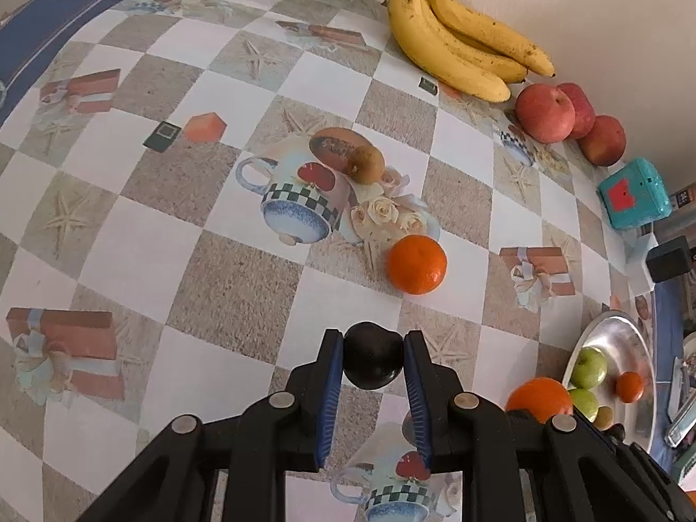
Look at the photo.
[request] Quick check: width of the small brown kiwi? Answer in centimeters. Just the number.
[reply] 2.6
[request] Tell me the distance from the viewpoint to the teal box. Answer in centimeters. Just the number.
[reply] 30.6
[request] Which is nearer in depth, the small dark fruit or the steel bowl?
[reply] small dark fruit
